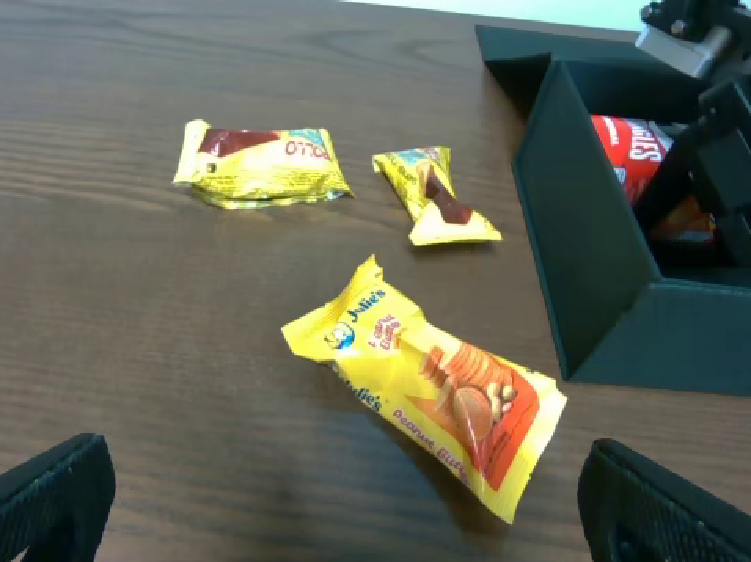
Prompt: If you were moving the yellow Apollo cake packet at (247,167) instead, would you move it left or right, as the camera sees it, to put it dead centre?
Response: right

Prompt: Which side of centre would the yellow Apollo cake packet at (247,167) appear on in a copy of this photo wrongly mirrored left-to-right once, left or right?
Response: right

